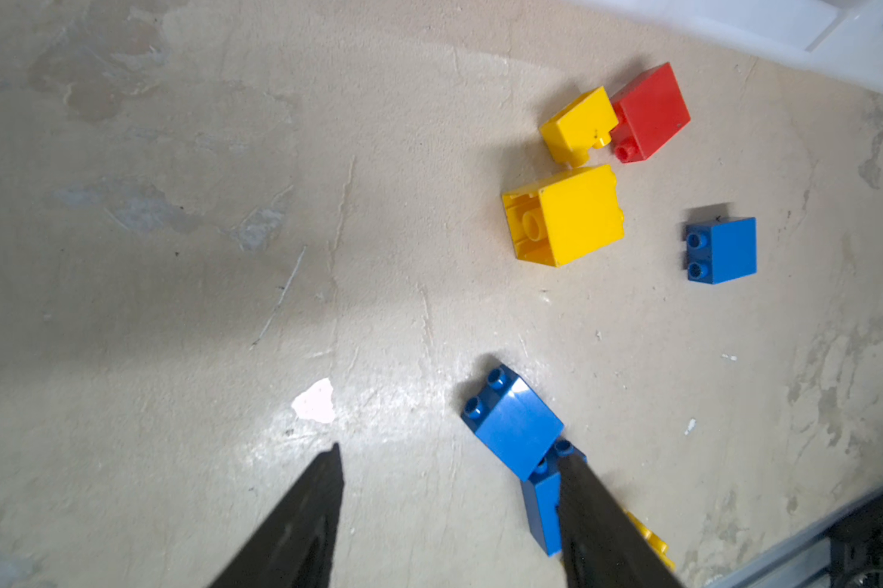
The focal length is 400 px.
### Suppose the red lego seen at (648,104) stays put and the blue lego seen at (509,418) gets nudged toward it. Seen from the camera, does the blue lego seen at (509,418) slide left or right? Return JSON.
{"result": "right"}

### In standard image coordinates, where y grows downward, which of the square yellow brick seen at (564,214) or the blue lego seen at (509,418) has the larger y value? Return JSON.
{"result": "the blue lego"}

### Does a band rising from the image's bottom edge touch the red lego seen at (648,104) before it touches the square yellow brick seen at (564,214)? Return JSON.
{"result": "no"}

### Suppose a grasp at the current spot misses the red lego seen at (648,104). Seen from the camera, which side of the red lego seen at (648,104) did the empty grasp land on, right or left? Return JSON.
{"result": "left"}

